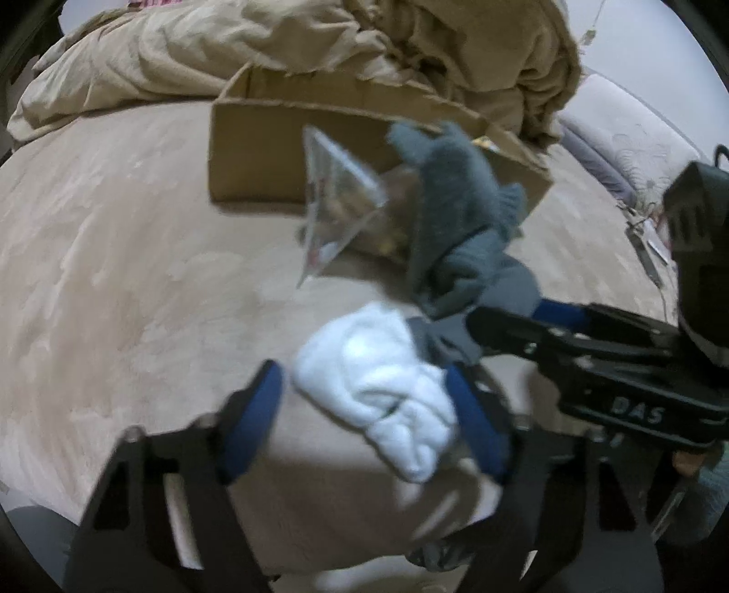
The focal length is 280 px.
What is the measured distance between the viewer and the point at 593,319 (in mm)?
123

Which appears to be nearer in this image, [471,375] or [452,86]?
[471,375]

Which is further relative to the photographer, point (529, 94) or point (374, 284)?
point (529, 94)

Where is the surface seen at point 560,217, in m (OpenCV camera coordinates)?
(0.266, -0.105, 0.297)

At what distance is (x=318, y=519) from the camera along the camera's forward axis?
0.271 feet

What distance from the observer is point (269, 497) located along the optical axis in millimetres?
83

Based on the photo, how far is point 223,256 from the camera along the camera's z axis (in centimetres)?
13.4

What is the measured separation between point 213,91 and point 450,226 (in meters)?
0.370

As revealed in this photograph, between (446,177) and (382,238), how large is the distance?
0.051 metres

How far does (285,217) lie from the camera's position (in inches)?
6.36

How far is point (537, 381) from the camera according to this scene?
146mm

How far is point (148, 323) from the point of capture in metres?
0.104

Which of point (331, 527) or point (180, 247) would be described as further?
point (180, 247)

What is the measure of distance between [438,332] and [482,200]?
0.065 meters

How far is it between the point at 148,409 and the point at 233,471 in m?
0.057

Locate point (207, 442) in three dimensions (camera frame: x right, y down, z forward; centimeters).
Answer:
(-4.5, 4.2, 6.4)

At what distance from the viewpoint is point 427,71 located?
0.342 meters
